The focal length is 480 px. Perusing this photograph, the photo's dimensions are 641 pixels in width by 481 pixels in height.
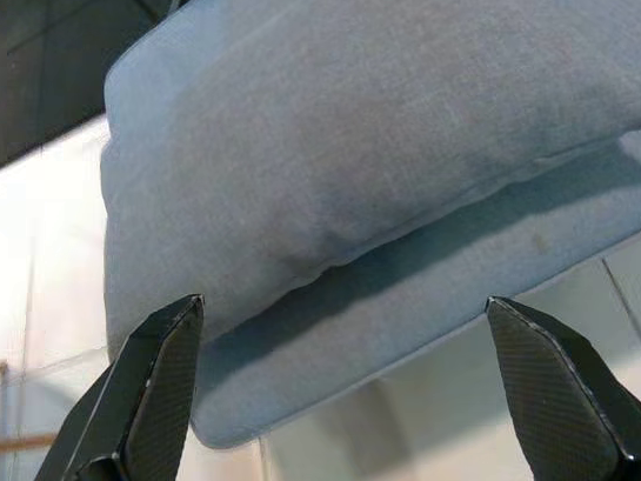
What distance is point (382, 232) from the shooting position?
311 millimetres

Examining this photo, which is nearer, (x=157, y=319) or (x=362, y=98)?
(x=157, y=319)

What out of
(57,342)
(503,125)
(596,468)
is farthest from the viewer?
(57,342)

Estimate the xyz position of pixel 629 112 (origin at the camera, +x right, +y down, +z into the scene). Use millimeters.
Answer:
(192, -79, 302)

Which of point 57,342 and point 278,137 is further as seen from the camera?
point 57,342

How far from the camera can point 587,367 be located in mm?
81

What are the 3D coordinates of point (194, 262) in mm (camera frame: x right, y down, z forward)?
(-84, 15, 316)

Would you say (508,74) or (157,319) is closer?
(157,319)

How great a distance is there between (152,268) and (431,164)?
0.650ft

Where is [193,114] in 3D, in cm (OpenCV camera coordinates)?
(-10.0, -9.9, 37.5)

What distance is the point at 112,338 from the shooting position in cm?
33.0

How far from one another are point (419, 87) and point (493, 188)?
0.08m

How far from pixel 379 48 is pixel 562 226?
17.6 cm

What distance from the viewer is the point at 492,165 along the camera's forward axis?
29.5cm

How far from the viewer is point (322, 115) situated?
31.1 cm

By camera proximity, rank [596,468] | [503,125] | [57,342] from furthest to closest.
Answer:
[57,342] → [503,125] → [596,468]

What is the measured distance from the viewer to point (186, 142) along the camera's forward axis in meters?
0.36

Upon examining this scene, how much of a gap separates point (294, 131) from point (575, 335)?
0.825 ft

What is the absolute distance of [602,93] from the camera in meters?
0.29

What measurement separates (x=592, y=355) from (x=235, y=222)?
253mm

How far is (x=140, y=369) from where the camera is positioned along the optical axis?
78 mm

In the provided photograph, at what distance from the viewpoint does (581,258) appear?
345mm

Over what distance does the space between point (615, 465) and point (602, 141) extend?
0.30 m
